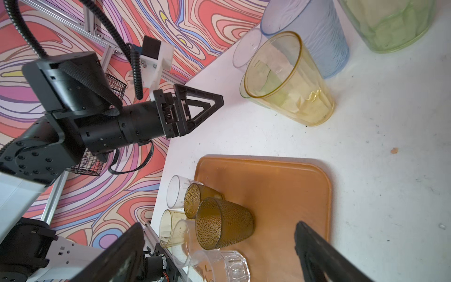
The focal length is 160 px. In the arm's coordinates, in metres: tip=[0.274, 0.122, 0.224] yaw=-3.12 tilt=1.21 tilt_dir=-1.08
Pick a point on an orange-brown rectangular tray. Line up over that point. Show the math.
Orange-brown rectangular tray: at (284, 191)
Where the gripper would land: (335, 233)
Offset right in the image ≈ -0.059 m
Offset up in the image ≈ 0.062 m
Image right, in the arm's axes = (cos(yaw), sin(yaw)) = (cos(-3.12), sin(-3.12)) = (-1.000, -0.022)
Image up, in the arm's axes = (-sin(yaw), cos(yaw)) = (0.022, -1.000)
Move = offset right * image right + offset up * image up = -0.059 * (-1.000, -0.022) + 0.062 * (0.022, -1.000) = (0.060, -0.061) m
Target = tip + move = (0.274, 0.122) + (0.060, -0.061) = (0.334, 0.061) m
Distance to move = sqrt(0.060^2 + (-0.061)^2) = 0.086 m
Lined up before the move (within 0.02 m)? 0.086 >= 0.02, so no
